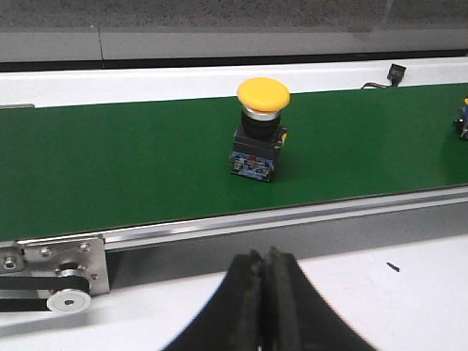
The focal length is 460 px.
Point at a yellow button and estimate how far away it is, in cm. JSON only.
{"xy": [265, 95], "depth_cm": 31.6}
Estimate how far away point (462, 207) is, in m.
0.48
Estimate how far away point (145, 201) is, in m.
0.34
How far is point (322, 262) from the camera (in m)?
0.41
